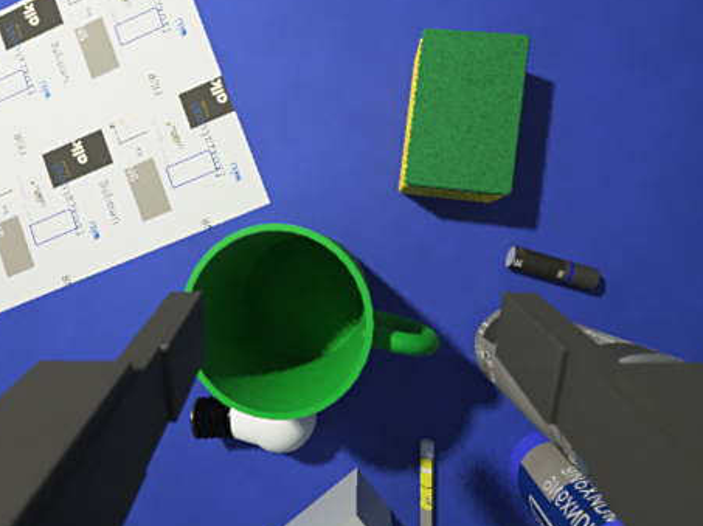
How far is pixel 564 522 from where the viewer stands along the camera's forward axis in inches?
8.67

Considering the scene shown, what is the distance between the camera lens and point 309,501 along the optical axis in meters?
0.29

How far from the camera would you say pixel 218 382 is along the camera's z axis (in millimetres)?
197

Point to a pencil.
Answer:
(427,515)

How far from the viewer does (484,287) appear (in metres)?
0.29

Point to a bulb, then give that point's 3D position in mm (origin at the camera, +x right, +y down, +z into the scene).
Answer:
[249, 429], at (-62, 97, 255)

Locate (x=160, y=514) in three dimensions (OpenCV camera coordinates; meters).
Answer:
(-0.133, 0.172, 0.297)

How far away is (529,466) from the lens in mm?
266

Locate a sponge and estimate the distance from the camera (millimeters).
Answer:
(464, 115), 245 millimeters

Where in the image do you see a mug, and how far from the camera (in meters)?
(290,321), 0.287 meters

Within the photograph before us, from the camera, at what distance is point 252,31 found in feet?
0.93

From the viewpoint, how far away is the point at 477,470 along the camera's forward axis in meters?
0.29

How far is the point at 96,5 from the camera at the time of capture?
0.937 ft

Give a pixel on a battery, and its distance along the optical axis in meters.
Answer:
(553, 267), 0.272 meters

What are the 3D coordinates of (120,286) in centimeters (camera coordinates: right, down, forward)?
(-16.5, 1.6, 29.2)
